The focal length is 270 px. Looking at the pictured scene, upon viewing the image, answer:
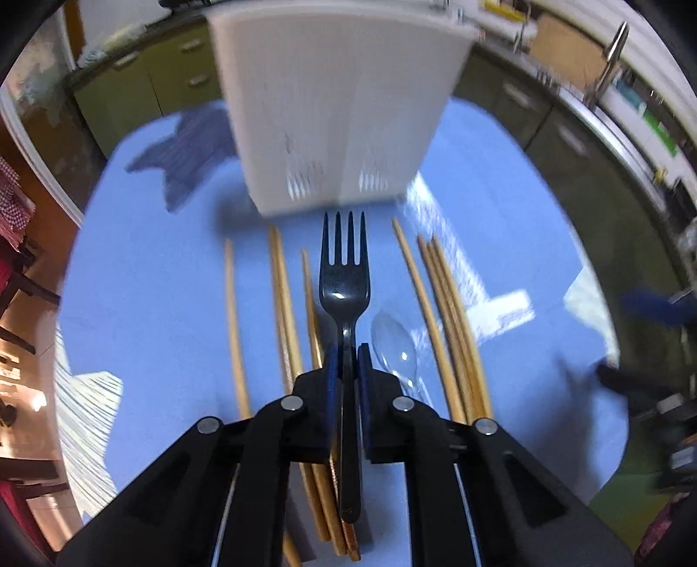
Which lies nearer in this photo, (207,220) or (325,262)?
(325,262)

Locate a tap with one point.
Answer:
(612, 52)

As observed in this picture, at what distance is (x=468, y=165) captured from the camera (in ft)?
0.881

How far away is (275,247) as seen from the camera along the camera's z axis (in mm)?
201

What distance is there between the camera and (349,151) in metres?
0.132

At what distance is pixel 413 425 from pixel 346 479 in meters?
0.035

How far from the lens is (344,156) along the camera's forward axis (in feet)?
0.442

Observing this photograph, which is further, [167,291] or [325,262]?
[167,291]

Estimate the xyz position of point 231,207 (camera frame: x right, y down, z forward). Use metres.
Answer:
(-0.100, -0.069, 0.214)

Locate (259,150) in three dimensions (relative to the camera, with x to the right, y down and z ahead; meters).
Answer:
(-0.042, -0.067, 0.115)

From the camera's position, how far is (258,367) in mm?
166

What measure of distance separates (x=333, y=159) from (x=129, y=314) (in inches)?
7.78

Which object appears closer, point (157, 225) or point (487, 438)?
point (487, 438)

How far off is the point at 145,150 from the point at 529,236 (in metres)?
0.477

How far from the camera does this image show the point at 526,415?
16.4 centimetres

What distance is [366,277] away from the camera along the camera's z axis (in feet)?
0.458

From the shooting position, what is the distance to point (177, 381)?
15.4 centimetres

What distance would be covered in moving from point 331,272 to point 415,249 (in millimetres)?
100

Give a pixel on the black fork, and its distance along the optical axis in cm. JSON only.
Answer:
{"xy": [344, 279], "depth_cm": 13.7}
